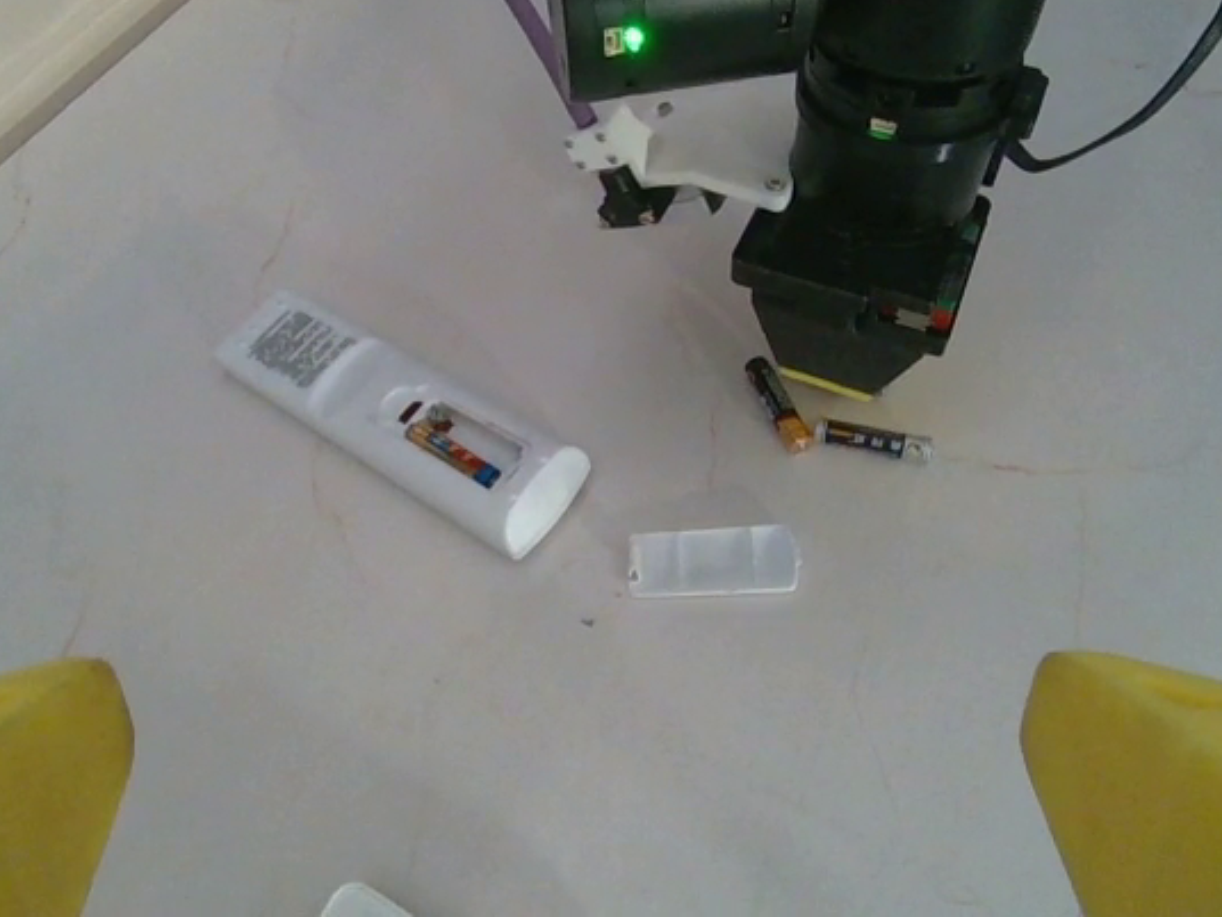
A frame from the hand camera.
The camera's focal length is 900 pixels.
Input: relative to the cover at pixel (x=714, y=560), is the remote control at pixel (x=404, y=425) left or right in the picture? Format: JSON
Output: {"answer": "left"}
Input: Is the cover at pixel (x=714, y=560) less broad than 50mm? Format: JSON
Output: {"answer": true}
